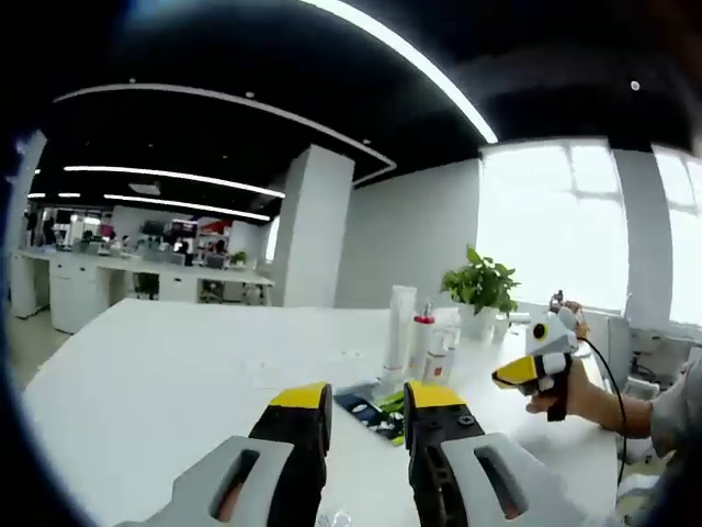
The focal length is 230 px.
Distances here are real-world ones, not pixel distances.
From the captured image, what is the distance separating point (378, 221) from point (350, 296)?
1272 millimetres

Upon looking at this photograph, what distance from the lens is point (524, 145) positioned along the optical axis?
1.801 m

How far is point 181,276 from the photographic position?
5.358 ft

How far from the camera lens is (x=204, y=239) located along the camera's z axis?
3901mm

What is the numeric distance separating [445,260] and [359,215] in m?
1.746

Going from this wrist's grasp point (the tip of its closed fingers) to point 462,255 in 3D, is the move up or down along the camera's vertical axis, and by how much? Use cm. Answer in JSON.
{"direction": "up", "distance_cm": 29.2}

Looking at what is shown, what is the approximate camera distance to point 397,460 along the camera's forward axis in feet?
0.639

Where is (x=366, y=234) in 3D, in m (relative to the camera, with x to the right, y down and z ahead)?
(0.073, -0.656, 3.576)

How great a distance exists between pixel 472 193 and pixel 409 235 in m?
0.993

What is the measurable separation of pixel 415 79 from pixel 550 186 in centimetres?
169.1

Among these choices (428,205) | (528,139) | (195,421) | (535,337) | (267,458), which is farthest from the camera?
(428,205)

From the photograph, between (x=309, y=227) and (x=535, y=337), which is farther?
(x=309, y=227)

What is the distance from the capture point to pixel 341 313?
101.3cm

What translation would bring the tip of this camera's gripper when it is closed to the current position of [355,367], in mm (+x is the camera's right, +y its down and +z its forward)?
(-10, 137, 333)

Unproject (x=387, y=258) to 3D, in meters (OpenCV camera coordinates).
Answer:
(0.357, -0.253, 3.235)

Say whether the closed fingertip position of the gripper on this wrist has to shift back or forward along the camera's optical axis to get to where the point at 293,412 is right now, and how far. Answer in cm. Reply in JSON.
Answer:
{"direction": "back", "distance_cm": 4.6}

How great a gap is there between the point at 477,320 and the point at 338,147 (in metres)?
2.873

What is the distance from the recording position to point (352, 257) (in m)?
3.755

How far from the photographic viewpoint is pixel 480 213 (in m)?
2.305

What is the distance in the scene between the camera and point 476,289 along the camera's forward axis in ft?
2.853

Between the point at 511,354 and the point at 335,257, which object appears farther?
the point at 335,257

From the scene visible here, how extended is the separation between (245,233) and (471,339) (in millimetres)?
4780

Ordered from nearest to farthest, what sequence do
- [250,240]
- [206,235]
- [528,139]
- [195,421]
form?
[195,421], [528,139], [206,235], [250,240]

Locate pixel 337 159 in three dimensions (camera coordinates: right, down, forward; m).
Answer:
(-0.341, -1.598, 2.887)

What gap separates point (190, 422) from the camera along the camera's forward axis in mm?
180

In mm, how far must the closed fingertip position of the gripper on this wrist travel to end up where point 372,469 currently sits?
159
